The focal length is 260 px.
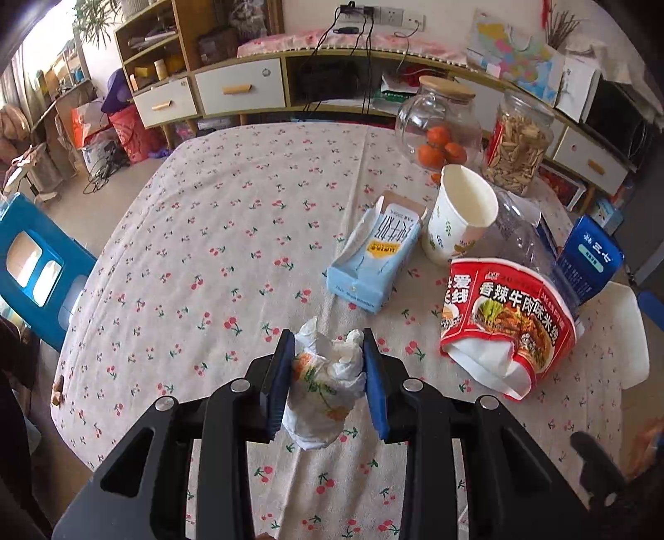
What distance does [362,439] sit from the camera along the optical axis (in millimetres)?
158

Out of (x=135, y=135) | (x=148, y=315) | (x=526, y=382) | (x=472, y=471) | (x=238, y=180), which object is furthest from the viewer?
(x=135, y=135)

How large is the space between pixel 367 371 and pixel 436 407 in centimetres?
3.5

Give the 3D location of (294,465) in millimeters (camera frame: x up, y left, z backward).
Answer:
(-138, 24, -147)

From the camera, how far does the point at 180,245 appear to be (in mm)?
265

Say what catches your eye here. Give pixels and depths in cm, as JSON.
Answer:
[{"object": "crumpled tissue wad", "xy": [324, 386], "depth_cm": 9.2}, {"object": "cherry-print tabletop", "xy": [208, 258], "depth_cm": 25.2}]

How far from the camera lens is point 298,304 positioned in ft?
0.720

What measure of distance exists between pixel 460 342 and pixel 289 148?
1.147 ft

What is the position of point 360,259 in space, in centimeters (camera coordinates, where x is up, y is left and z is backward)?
(1.2, -2.7, -20.7)

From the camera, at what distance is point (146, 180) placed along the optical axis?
0.957 metres

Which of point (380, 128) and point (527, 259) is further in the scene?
point (380, 128)

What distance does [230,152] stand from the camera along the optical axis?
372mm

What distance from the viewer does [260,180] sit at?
319 mm

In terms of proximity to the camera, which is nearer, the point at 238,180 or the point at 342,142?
the point at 238,180

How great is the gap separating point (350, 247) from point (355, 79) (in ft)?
2.712

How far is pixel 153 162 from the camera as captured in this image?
1.043m

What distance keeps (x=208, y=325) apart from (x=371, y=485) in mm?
190

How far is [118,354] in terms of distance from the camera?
0.191 metres
